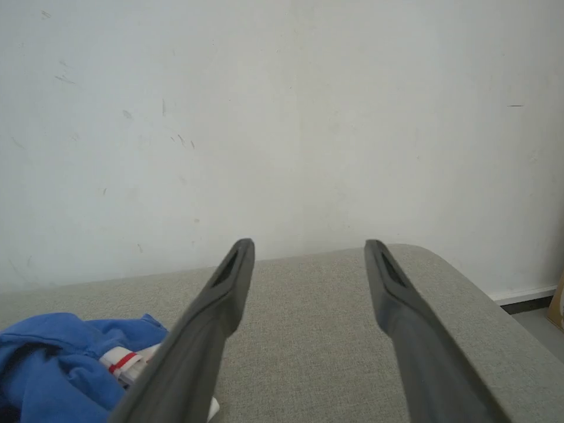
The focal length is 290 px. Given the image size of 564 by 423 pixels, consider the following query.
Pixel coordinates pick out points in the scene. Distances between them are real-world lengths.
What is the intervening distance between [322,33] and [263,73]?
0.122 meters

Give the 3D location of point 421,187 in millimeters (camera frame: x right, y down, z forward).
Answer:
(297, -52, 598)

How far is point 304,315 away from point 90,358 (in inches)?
8.63

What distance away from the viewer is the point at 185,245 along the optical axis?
628 mm

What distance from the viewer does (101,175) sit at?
1.847 feet

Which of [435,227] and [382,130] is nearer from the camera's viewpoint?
[382,130]

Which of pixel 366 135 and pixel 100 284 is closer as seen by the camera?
pixel 100 284

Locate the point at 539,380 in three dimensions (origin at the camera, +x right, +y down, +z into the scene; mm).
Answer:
(254, 169, 257)

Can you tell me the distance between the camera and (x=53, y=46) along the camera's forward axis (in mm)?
482

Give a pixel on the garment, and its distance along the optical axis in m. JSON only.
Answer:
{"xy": [24, 359], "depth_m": 0.221}

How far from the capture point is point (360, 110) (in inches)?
21.00

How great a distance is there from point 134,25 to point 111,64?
2.90 inches

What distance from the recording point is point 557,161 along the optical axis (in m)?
0.589

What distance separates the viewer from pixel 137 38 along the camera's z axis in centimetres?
48.3

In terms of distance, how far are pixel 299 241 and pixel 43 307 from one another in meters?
0.436

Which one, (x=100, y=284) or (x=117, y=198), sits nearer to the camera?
(x=100, y=284)

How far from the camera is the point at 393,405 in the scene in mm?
250

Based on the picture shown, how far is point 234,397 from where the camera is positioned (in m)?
0.272

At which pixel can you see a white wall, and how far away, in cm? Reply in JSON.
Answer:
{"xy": [289, 117], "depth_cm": 53.5}
